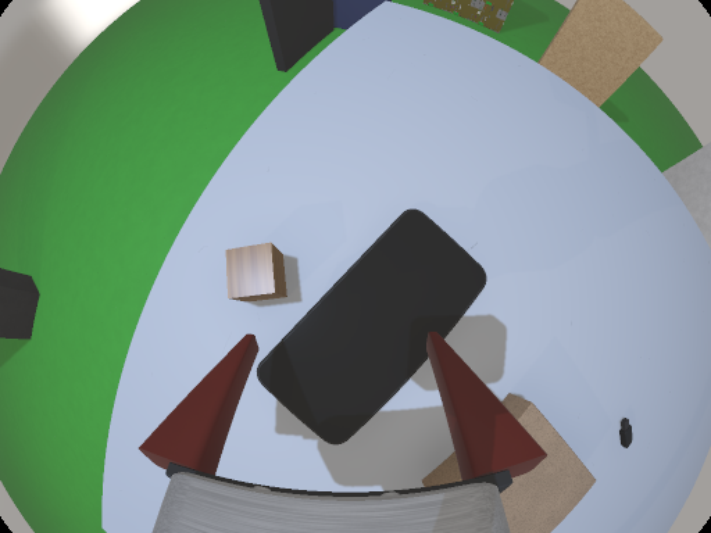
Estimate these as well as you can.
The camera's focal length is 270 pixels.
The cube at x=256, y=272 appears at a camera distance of 5.7 in.
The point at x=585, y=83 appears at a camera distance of 30.7 in.
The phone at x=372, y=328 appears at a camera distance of 6.3 in.
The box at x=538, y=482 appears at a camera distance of 4.6 in.
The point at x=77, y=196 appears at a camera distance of 34.6 in.
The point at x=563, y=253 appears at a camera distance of 7.1 in.
